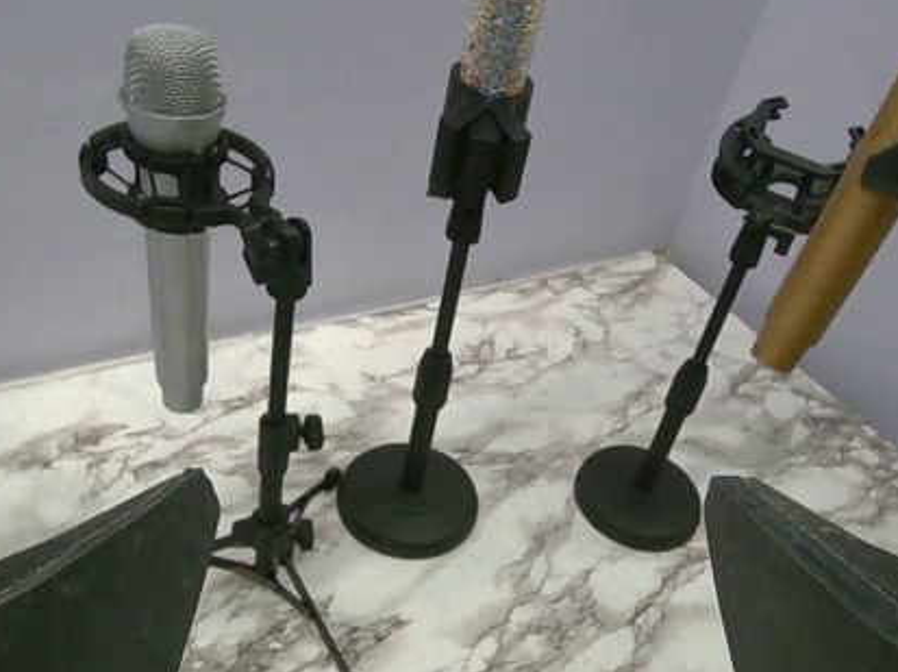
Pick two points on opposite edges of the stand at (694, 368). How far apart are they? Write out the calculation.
Actual size: about 32.0 cm
Opposite edges: (619, 543), (787, 153)
Size in the image = sqrt((787 - 619)^2 + (543 - 153)^2) = 425 px
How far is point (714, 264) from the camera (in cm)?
105.9
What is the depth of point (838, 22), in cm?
85.5
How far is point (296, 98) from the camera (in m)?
0.676
